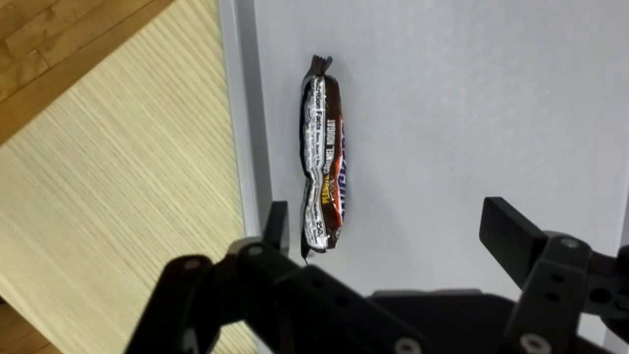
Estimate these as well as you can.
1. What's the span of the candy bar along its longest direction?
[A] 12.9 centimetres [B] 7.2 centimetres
A
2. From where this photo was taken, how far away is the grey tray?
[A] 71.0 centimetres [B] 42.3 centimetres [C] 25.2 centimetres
C
